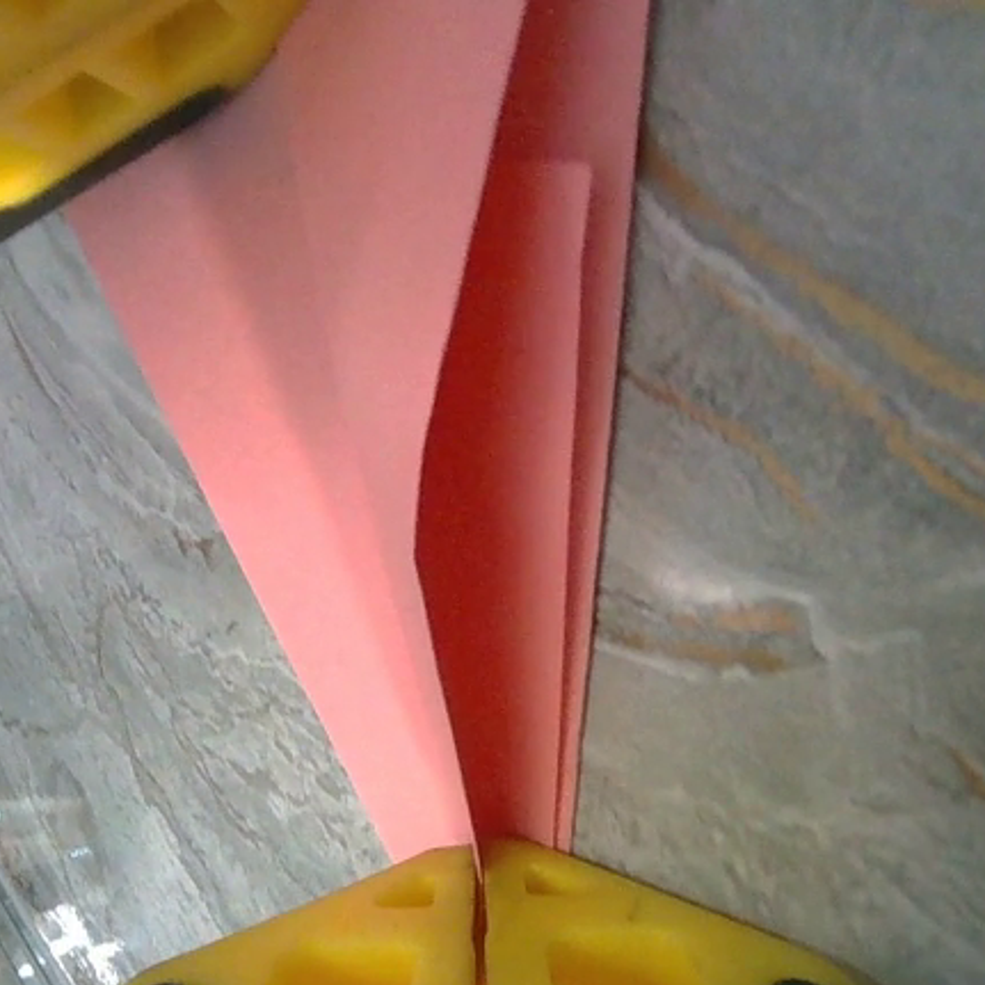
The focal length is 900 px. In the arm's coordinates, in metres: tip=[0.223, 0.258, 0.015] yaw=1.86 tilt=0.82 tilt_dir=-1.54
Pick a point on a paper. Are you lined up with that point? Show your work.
Paper: pixel (279, 252)
Where the gripper would land if it went straight down: (501, 877)
Gap right in the image ≈ -0.027 m
Gap up in the image ≈ 0.064 m
Image right, in the arm's axes = (cos(yaw), sin(yaw)) = (cos(1.86), sin(1.86)) = (-0.285, 0.958)
Image up, in the arm's axes = (-sin(yaw), cos(yaw)) = (-0.958, -0.285)
Move = gap right × image right + gap up × image up = -0.027 × (-0.285, 0.958) + 0.064 × (-0.958, -0.285) = (-0.054, -0.044) m
New position = tip + move = (0.223, 0.258) + (-0.054, -0.044) = (0.169, 0.214) m
Distance to move = √((-0.054)² + (-0.044)²) = 0.070 m
Lined up (within 0.02 m)? 0.070 ≥ 0.02, so no
